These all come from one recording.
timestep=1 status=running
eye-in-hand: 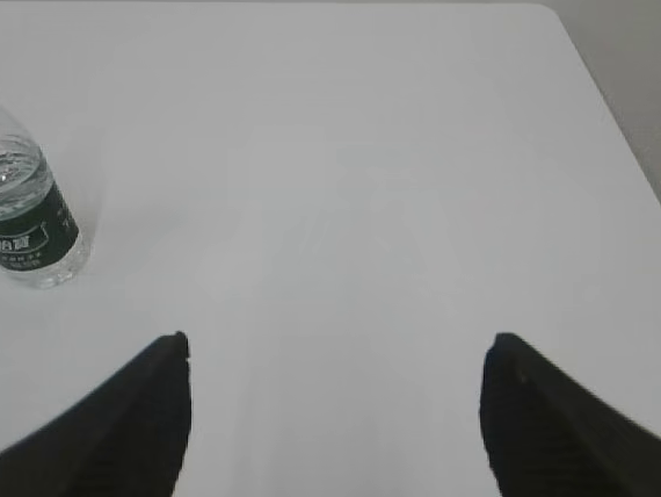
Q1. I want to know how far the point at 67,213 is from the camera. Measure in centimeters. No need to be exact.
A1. 41 centimetres

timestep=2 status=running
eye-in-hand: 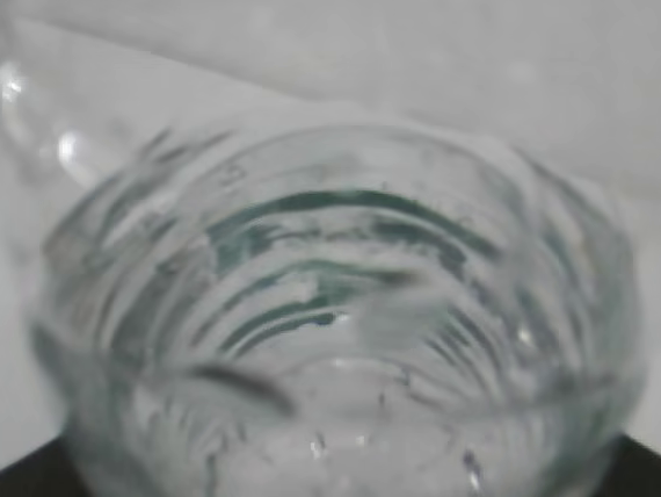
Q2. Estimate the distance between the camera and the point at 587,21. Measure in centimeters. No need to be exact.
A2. 39 centimetres

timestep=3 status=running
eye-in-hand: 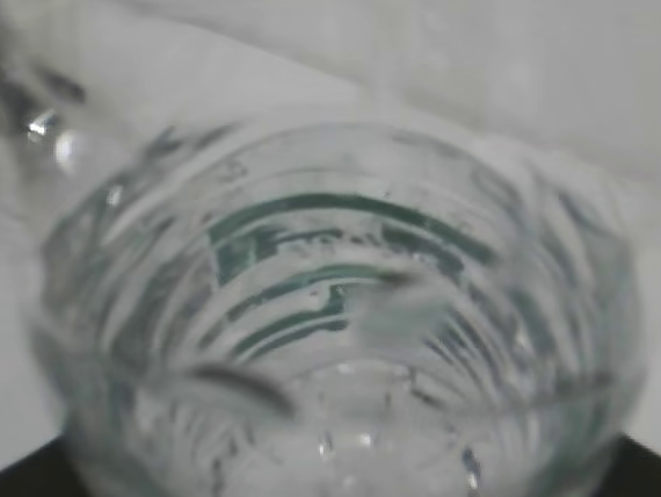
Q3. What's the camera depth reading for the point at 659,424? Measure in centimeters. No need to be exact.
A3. 27 centimetres

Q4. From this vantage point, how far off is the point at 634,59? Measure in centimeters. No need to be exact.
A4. 40 centimetres

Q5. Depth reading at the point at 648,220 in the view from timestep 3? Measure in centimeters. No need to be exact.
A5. 39 centimetres

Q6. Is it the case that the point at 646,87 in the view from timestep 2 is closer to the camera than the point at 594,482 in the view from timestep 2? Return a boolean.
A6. false

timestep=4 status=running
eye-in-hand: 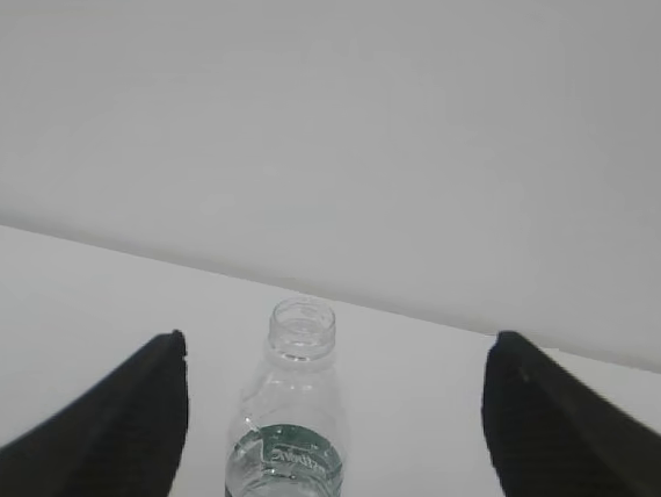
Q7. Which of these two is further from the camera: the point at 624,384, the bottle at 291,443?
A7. the point at 624,384

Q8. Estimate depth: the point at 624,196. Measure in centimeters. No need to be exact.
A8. 48 centimetres

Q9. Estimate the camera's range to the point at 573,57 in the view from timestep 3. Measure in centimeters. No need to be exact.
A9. 41 centimetres

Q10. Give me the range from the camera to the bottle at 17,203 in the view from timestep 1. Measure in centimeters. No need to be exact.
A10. 37 centimetres

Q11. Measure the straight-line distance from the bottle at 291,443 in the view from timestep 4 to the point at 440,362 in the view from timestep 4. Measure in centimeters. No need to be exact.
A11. 27 centimetres

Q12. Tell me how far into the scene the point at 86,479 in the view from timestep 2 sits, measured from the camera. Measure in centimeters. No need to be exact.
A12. 7 centimetres

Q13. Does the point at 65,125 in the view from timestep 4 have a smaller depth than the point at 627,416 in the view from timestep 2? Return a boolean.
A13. false

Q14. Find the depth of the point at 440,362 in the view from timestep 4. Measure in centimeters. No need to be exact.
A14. 51 centimetres

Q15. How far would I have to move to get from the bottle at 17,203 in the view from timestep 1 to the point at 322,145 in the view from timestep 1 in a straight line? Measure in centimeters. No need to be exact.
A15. 26 centimetres

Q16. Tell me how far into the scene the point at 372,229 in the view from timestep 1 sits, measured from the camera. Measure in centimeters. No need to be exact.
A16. 47 centimetres

